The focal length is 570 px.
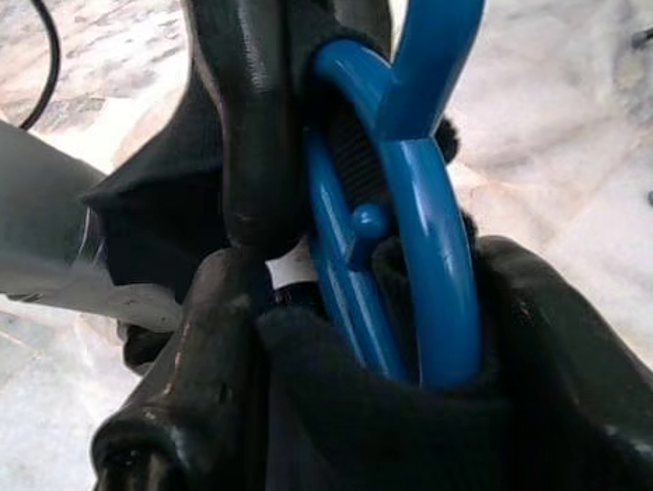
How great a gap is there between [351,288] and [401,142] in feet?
0.092

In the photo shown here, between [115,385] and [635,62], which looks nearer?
[115,385]

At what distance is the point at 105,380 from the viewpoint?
84.1 cm

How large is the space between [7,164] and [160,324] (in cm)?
17.9

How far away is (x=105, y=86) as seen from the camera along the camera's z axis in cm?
109.9

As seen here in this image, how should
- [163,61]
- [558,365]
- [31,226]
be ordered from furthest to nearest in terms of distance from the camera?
[163,61] → [31,226] → [558,365]

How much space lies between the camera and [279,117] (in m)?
0.098

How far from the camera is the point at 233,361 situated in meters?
0.068

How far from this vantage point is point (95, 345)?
86.9 centimetres

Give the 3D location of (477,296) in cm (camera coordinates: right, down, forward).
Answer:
(1.8, 0.6, 7.0)

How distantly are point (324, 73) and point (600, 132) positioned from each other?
3.639ft

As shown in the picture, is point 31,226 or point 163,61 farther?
point 163,61

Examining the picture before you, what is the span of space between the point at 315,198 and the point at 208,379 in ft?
0.144

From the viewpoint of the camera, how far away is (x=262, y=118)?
3.87 inches

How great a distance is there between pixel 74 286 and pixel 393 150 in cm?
30.1

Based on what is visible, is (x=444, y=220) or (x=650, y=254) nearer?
(x=444, y=220)

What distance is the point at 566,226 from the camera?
0.963 meters

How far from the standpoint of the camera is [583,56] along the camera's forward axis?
1.169 metres

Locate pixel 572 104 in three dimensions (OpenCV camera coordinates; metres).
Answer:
(0.472, -0.271, 1.103)

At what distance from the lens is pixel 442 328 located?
6.6 cm

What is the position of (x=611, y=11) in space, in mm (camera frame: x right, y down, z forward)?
(612, -502, 1236)

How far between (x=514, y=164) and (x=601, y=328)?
1.027 meters

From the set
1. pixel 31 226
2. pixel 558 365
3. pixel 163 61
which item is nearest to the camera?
pixel 558 365
